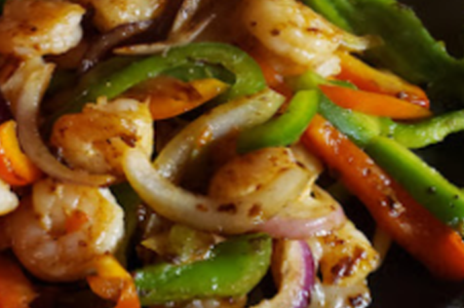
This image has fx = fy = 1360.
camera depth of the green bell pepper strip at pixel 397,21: 47.3 cm
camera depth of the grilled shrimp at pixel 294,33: 44.2 cm
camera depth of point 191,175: 43.1 cm
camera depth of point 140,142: 41.4 cm
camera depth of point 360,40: 47.0 cm
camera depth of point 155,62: 43.5 cm
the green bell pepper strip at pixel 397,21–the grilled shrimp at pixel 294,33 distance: 5.1 cm
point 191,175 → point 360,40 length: 8.4 cm
